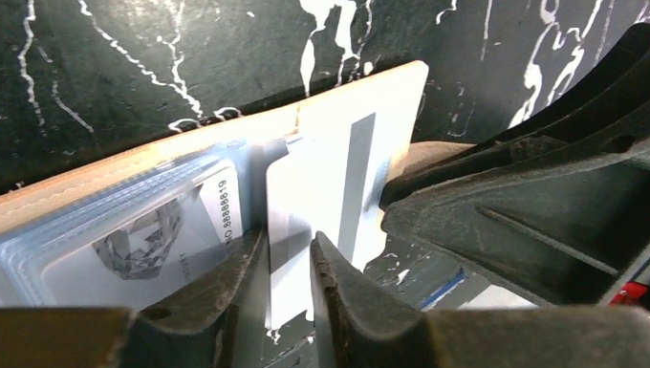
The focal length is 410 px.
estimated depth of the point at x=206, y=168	11.1 centimeters
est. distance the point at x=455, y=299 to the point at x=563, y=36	22.7 centimeters
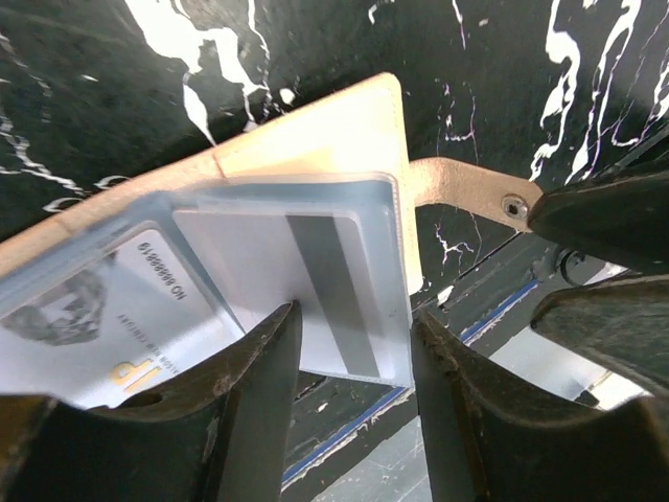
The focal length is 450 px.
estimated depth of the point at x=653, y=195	10.9 centimeters
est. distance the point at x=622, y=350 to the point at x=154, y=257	11.9 centimeters
